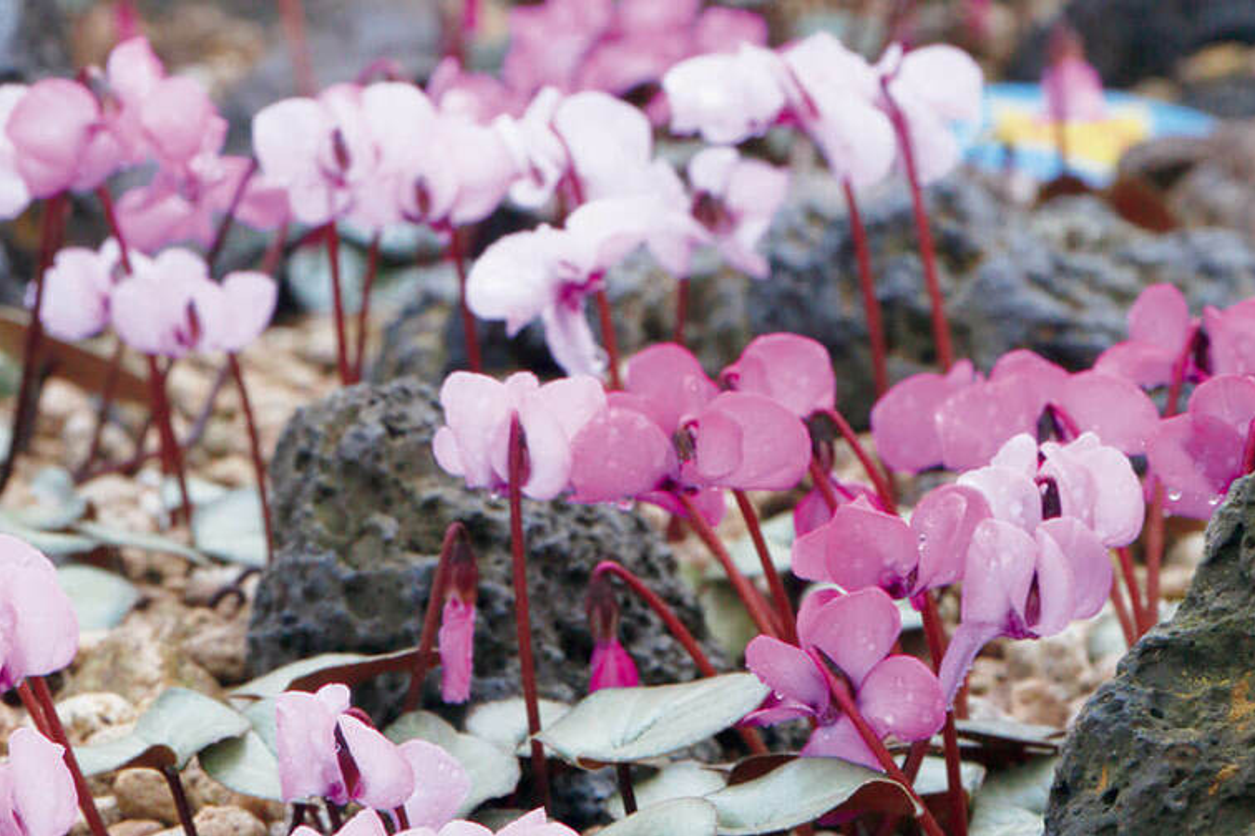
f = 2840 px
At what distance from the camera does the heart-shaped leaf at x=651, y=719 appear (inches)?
11.2 inches
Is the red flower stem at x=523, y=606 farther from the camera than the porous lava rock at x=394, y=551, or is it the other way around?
the porous lava rock
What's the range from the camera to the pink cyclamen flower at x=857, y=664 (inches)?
10.5 inches
